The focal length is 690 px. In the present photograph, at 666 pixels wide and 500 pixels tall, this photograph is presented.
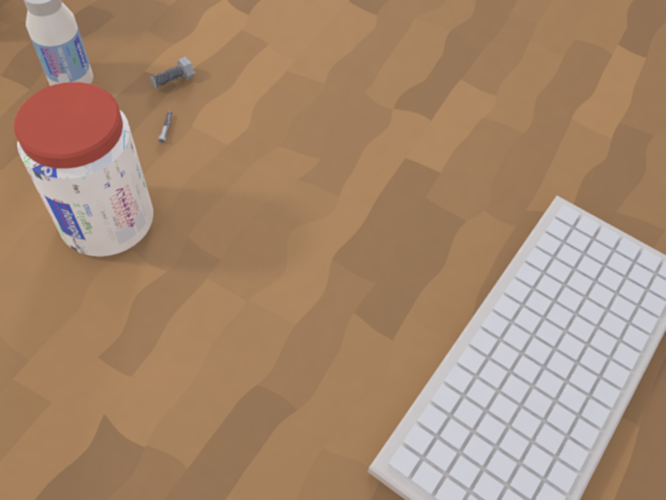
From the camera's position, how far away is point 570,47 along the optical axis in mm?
747

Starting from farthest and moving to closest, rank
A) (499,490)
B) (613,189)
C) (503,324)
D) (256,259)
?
(613,189) → (256,259) → (503,324) → (499,490)

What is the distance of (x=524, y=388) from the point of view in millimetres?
517

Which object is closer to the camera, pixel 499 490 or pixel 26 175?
pixel 499 490

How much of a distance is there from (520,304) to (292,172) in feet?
0.770

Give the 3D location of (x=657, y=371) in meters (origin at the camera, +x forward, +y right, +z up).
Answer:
(0.548, 0.257, -0.096)

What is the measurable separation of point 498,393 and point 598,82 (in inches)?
14.96

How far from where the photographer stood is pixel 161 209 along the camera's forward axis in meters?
0.608

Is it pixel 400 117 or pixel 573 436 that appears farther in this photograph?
pixel 400 117

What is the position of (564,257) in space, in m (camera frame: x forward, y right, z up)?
(0.581, 0.194, -0.007)

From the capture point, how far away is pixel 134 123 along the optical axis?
0.659 meters

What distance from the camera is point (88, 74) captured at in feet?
2.217

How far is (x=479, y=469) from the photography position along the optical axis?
0.483 meters

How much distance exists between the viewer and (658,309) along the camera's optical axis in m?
0.559

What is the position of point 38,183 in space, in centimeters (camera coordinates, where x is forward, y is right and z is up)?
(50.3, -21.4, 4.8)

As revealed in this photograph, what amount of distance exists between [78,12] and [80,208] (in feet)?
1.066

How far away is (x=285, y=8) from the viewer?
2.488 ft

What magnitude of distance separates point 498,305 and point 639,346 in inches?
4.42

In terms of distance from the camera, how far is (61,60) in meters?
0.640

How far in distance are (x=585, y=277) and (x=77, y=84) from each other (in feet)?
1.398

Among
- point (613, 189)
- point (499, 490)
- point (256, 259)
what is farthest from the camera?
point (613, 189)

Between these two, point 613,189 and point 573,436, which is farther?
point 613,189
